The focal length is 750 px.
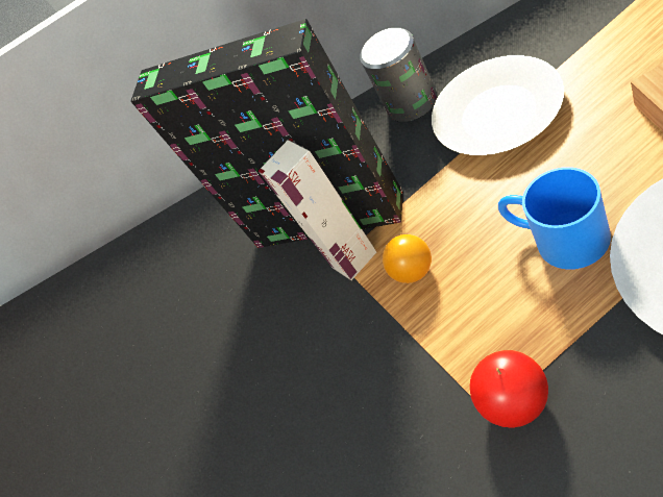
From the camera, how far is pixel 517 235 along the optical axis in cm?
85.7

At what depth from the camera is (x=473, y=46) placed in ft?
3.509

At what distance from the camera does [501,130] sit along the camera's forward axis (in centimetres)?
95.1

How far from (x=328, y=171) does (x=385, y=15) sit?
1.601 feet

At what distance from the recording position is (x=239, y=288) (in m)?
0.994

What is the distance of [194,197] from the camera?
1.141 meters

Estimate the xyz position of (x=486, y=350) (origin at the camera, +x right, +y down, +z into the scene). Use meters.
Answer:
(0.164, 0.108, 0.793)

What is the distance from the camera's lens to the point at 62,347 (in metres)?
1.075

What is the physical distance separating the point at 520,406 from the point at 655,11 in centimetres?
57.7

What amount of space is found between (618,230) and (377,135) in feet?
1.243

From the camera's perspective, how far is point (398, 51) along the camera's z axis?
95.7 centimetres

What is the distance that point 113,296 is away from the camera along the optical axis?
42.95 inches

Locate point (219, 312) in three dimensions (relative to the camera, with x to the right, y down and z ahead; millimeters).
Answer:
(-149, 84, 985)

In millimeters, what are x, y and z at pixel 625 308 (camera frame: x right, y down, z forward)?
(296, 61, 757)

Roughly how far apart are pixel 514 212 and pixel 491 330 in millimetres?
157

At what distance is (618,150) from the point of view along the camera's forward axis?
0.866 meters
